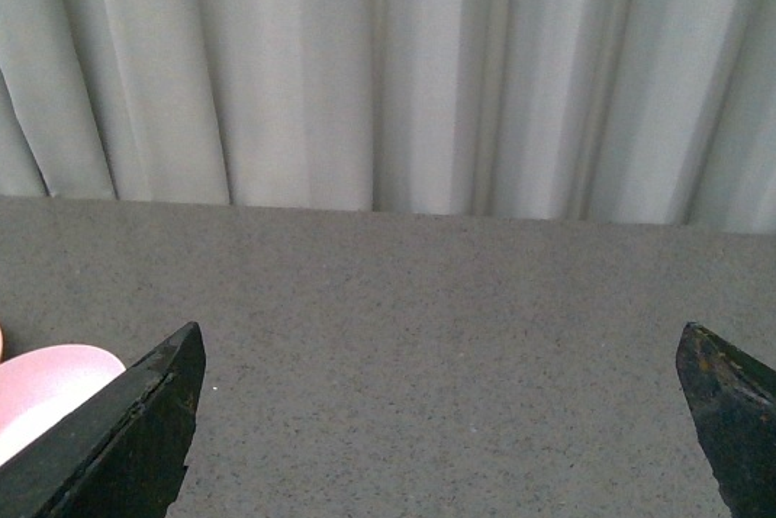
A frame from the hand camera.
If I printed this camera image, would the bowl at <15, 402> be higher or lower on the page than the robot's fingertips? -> lower
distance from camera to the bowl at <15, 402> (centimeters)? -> 42.2
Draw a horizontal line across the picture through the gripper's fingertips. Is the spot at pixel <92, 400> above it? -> no
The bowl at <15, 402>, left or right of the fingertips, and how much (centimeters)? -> 27.9 left
